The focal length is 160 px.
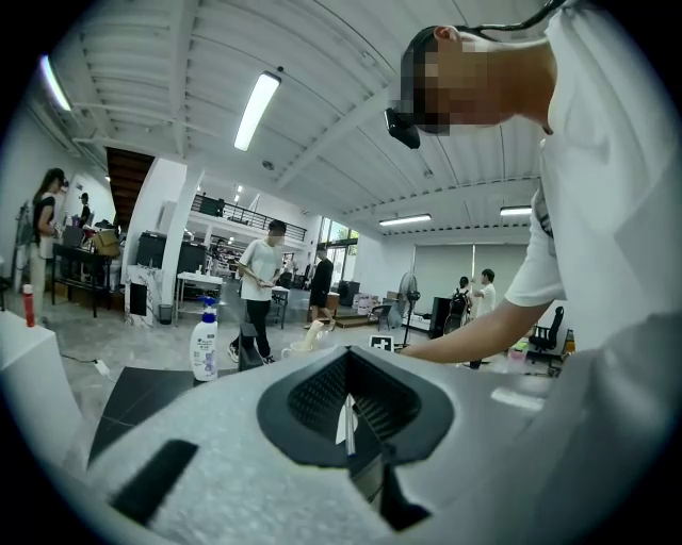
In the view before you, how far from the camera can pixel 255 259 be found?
156.7 centimetres

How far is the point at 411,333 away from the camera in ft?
12.25

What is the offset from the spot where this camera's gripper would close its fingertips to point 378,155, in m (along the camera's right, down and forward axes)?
(0.480, -1.692, 1.872)

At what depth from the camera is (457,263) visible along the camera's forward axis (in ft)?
12.64

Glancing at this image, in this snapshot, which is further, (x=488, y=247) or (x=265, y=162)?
(x=488, y=247)

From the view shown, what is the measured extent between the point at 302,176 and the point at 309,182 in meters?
0.23

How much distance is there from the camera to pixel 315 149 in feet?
5.99

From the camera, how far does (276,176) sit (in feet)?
9.12

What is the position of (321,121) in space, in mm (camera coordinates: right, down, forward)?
(-278, -1794, 1514)

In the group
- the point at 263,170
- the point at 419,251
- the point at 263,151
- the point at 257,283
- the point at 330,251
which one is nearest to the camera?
the point at 257,283

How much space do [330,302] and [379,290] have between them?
203.1cm

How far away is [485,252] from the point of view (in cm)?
339.8

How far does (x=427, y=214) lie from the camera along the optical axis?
2817 millimetres

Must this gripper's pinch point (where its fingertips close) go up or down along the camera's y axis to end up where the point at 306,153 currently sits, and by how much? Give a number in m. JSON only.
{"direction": "up", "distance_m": 1.753}

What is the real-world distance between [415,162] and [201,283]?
3725mm

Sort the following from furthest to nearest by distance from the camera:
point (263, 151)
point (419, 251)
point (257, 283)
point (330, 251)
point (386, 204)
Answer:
point (330, 251)
point (419, 251)
point (386, 204)
point (263, 151)
point (257, 283)

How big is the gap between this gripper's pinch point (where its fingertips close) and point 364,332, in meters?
3.69

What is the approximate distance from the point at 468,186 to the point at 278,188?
3446 mm

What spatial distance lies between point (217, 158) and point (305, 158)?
70.82 inches

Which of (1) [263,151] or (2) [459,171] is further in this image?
(1) [263,151]

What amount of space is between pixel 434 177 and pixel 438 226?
82.87 inches

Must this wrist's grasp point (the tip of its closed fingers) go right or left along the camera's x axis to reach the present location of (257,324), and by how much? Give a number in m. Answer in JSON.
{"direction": "left", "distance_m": 0.965}

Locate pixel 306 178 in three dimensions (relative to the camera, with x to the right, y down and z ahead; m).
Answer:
(-0.732, -1.784, 2.805)

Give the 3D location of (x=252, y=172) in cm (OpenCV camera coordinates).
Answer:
(-182.3, -193.7, 263.7)

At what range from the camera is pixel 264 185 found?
2876mm

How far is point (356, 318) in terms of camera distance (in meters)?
4.12

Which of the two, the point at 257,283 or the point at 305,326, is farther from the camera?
the point at 305,326
